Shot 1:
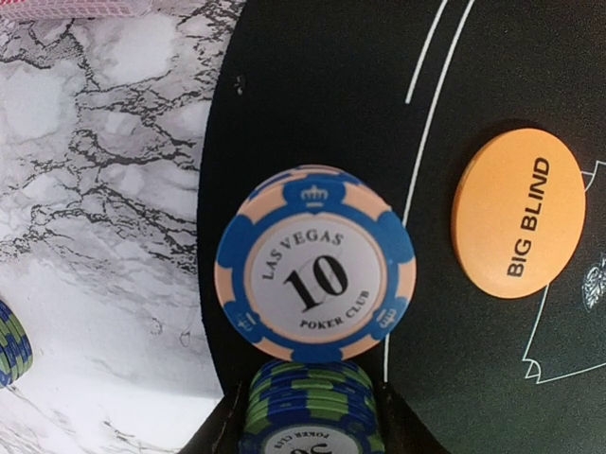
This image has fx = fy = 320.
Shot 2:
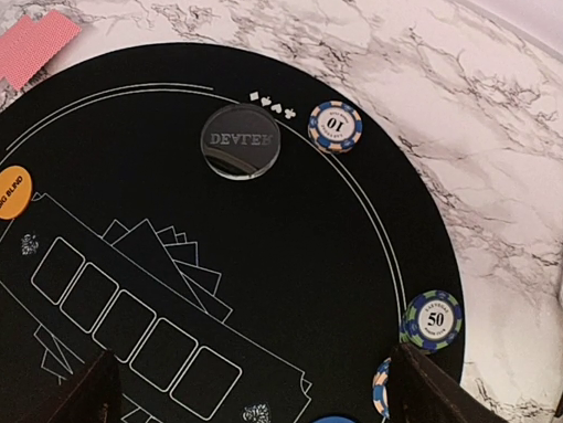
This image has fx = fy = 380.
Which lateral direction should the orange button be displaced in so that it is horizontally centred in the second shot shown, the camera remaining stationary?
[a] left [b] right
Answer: [b] right
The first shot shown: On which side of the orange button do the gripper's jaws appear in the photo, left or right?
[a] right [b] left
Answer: [b] left
